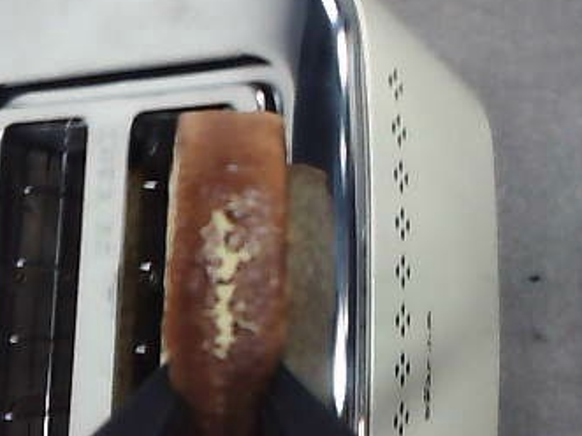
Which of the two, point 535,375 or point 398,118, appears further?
point 535,375

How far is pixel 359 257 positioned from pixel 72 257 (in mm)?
126

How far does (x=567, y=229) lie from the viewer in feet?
1.153

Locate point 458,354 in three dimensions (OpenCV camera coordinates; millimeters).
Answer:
(57, 46, 279)

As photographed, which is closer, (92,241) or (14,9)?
(92,241)

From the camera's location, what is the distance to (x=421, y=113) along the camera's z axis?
0.255 meters

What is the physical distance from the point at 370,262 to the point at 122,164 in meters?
0.081

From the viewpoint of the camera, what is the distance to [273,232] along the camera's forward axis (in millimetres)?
116

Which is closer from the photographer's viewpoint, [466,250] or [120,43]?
[120,43]

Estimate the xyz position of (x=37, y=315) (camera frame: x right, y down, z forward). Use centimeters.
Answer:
(-8.9, 3.4, 27.4)

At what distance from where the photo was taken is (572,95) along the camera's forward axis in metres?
0.355

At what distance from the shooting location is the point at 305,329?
6.48 inches

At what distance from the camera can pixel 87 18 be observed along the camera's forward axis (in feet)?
0.810

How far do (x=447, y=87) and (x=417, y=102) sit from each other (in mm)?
45

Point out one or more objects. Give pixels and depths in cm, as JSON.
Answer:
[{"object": "crust", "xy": [227, 257], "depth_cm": 11.2}, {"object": "toaster", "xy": [421, 196], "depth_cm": 24.7}]

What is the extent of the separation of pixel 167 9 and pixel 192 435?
0.505 feet

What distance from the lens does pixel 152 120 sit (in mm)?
236

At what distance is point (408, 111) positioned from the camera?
243mm
